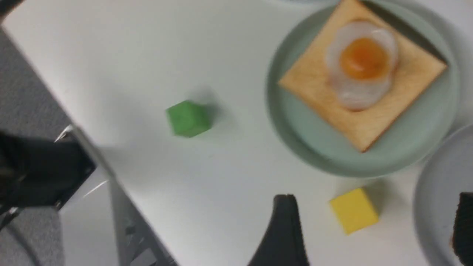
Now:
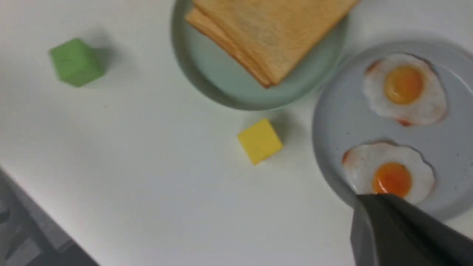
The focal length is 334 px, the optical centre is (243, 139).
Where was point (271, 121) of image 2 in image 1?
[366, 189]
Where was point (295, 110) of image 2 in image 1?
[394, 178]
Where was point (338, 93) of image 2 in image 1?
[448, 164]
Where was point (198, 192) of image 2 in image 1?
hidden
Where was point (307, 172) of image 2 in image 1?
[405, 248]
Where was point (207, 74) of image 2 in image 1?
[301, 134]
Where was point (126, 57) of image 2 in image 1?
[229, 114]
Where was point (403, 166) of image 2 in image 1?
out of view
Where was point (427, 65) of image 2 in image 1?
out of view
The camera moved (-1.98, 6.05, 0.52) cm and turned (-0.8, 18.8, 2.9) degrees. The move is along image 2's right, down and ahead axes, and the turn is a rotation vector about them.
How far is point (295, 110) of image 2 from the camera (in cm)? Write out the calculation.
Match in image 1: (394, 178)
Lens distortion: small
With the camera's turn undone = (394, 178) rotated by (0.8, -18.8, -2.9) degrees = (277, 166)
Shift in y = 166 − 110 = 56 px
Pixels from centre = 166 − 139 = 27 px
Depth = (focal length × move down − pixels from centre × move ahead) ÷ shift = (334 × 6.05 − 27 × 0.52) ÷ 56 = (2020.7 − 14.04) ÷ 56 = 2006.66 ÷ 56 = 35.8 cm
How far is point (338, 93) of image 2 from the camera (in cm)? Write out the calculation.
Match in image 1: (448, 164)
Lens distortion: small
With the camera's turn undone = (448, 164) rotated by (0.8, -18.8, -2.9) degrees = (319, 150)
Shift in y = 150 − 93 = 57 px
Pixels from centre = 150 − 139 = 11 px
Depth = (focal length × move down − pixels from centre × move ahead) ÷ shift = (334 × 6.05 − 11 × 0.52) ÷ 57 = (2020.7 − 5.72) ÷ 57 = 2014.98 ÷ 57 = 35.4 cm
